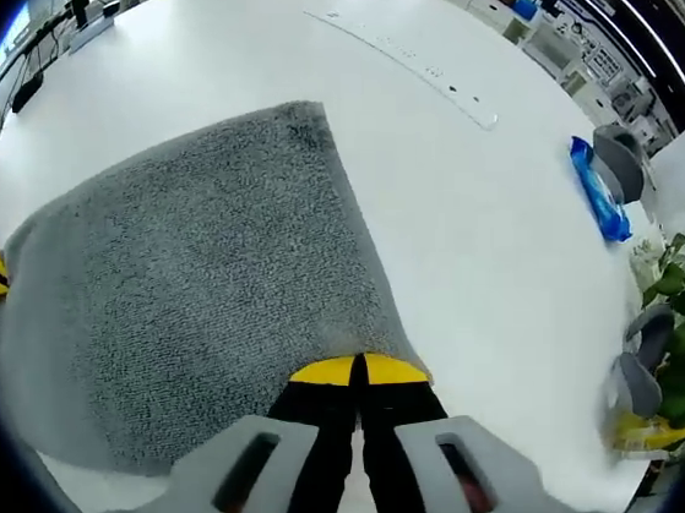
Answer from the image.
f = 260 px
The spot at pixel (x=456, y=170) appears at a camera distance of 179mm.
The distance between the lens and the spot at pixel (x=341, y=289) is 120mm.
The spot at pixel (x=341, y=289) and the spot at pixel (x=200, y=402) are 88mm apart.
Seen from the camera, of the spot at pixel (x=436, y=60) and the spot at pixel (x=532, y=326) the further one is the spot at pixel (x=436, y=60).
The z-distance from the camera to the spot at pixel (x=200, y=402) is 92mm.
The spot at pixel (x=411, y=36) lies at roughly 255mm from the camera.
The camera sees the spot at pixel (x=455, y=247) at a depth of 157mm.
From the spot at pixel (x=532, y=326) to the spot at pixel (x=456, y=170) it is 136mm.
